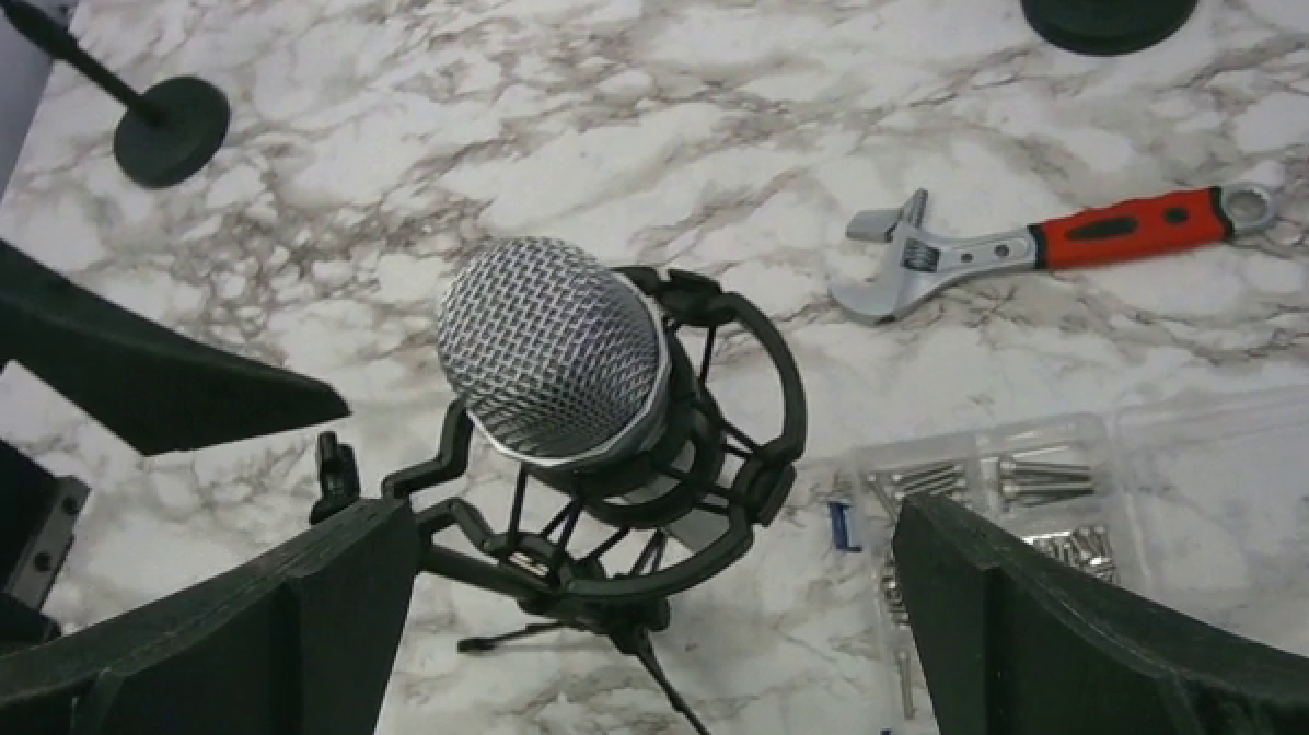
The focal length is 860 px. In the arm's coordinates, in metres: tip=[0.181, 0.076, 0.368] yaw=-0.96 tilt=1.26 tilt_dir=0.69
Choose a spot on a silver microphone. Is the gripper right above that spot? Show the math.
Silver microphone: at (548, 344)
Going straight down, the gripper lands at: (841, 669)
Error right in the picture ≈ -0.023 m
Error up in the picture ≈ 0.037 m
Picture right, in the arm's axes = (cos(yaw), sin(yaw)) = (cos(-0.96), sin(-0.96)) = (0.574, -0.819)
Picture up, in the arm's axes = (-sin(yaw), cos(yaw)) = (0.819, 0.574)
Move = error right × picture right + error up × picture up = -0.023 × (0.574, -0.819) + 0.037 × (0.819, 0.574) = (0.017, 0.040) m
Target = tip + move = (0.181, 0.076) + (0.017, 0.040) = (0.198, 0.116) m
Distance to move = √(0.017² + 0.040²) = 0.043 m
Lined up (within 0.02 m)? 0.043 ≥ 0.02, so no
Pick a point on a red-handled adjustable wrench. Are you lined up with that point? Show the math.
Red-handled adjustable wrench: at (924, 263)
Going straight down, the gripper lands at: (841, 669)
Error right in the picture ≈ 0.070 m
Error up in the picture ≈ 0.236 m
Picture right, in the arm's axes = (cos(yaw), sin(yaw)) = (cos(-0.96), sin(-0.96)) = (0.574, -0.819)
Picture up, in the arm's axes = (-sin(yaw), cos(yaw)) = (0.819, 0.574)
Move = error right × picture right + error up × picture up = 0.070 × (0.574, -0.819) + 0.236 × (0.819, 0.574) = (0.233, 0.078) m
Target = tip + move = (0.181, 0.076) + (0.233, 0.078) = (0.414, 0.154) m
Distance to move = √(0.233² + 0.078²) = 0.246 m
Lined up (within 0.02 m)? 0.246 ≥ 0.02, so no
